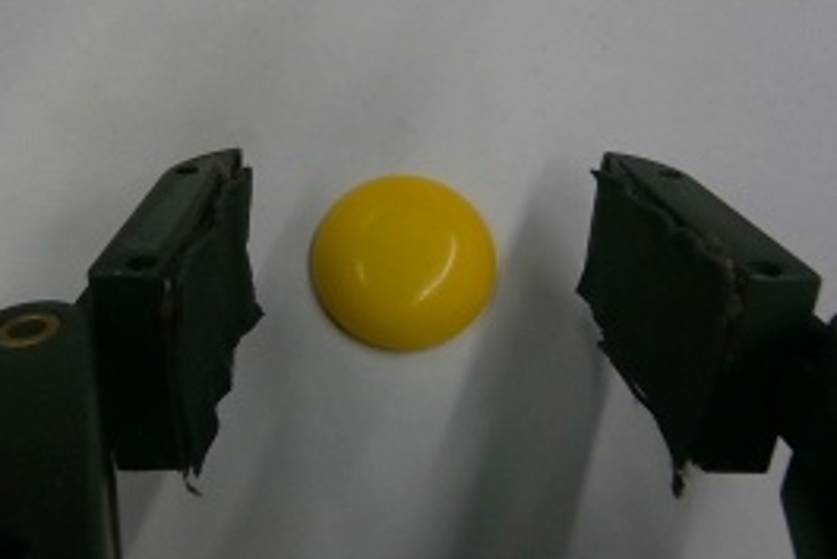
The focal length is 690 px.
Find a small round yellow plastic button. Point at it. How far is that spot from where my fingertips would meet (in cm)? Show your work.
Where the fingertips would meet: at (415, 226), depth: about 11.4 cm
Small round yellow plastic button: at (402, 263), depth: about 10.8 cm
Ahead = object depth - fingertip depth = 10.8 - 11.4 = -0.6 cm
Right of the fingertips: about -0.2 cm
Down from the fingertips: about 0.6 cm
Total distance = sqrt(ahead^2 + right^2 + down^2) = sqrt((-0.6)^2 + (-0.2)^2 + 0.6^2) = 0.9 cm
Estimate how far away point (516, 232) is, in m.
0.116
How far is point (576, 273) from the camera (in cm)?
11.3
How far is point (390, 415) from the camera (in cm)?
10.4
